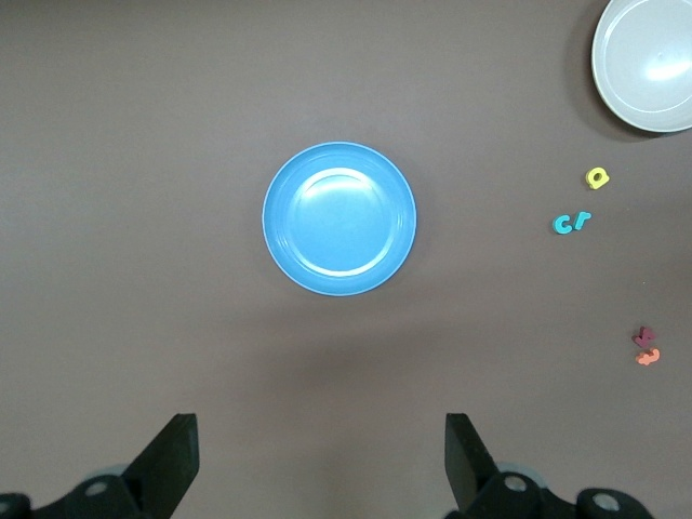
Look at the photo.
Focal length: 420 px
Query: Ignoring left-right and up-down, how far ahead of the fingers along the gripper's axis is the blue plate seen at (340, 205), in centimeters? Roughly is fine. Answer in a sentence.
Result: The forward distance from the fingertips along the tool axis to the blue plate seen at (340, 205) is 40 centimeters.
